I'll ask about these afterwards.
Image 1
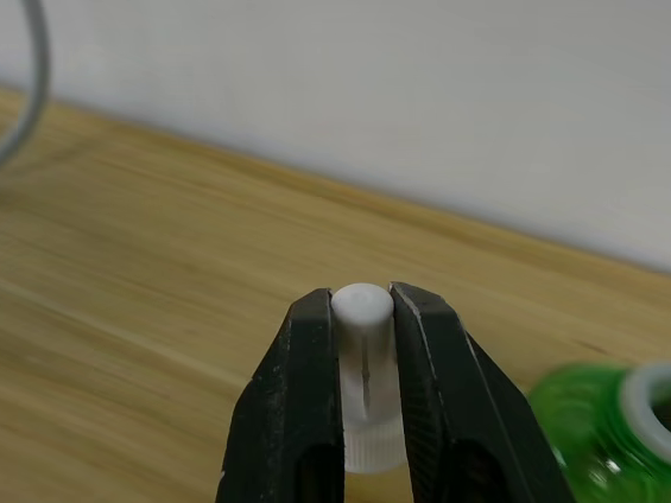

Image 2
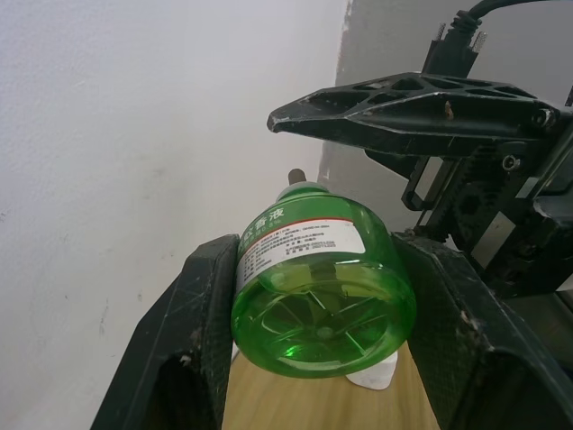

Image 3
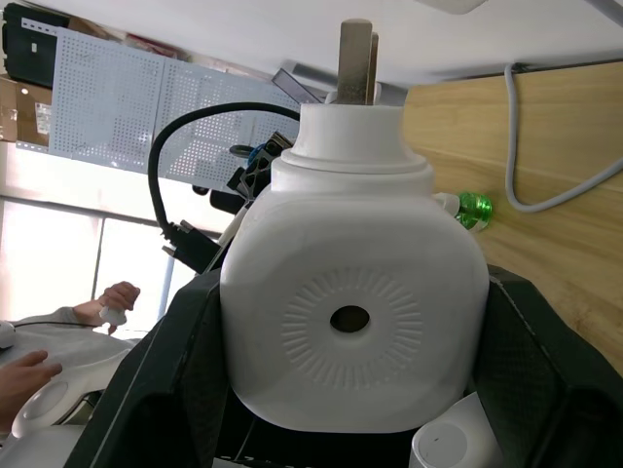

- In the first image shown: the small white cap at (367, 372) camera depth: 9.9 centimetres
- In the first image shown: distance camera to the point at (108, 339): 17.4 centimetres
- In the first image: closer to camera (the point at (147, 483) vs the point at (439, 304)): the point at (439, 304)
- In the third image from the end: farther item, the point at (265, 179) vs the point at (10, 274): the point at (265, 179)
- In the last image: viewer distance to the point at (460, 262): 7.4 centimetres
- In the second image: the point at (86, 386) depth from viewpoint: 26.0 centimetres
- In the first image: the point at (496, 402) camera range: 6.5 centimetres
